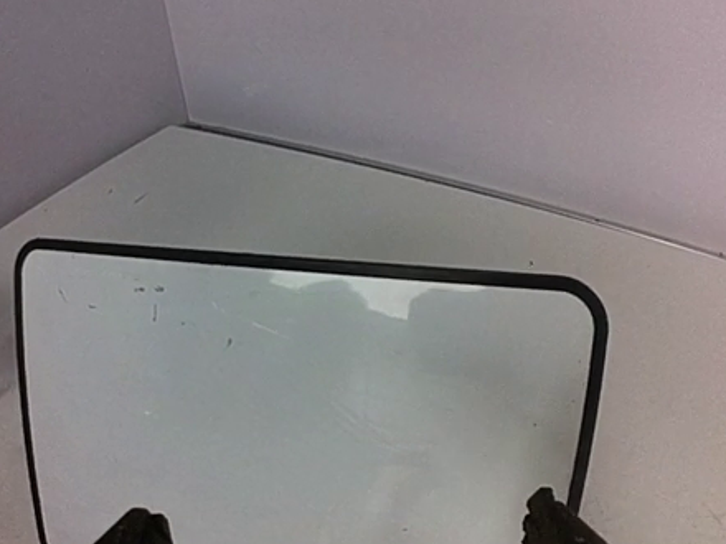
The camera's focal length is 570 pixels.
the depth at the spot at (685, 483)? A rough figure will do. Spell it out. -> thirteen inches
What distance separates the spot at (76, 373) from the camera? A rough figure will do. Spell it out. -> eleven inches
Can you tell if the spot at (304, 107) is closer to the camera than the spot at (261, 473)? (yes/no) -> no
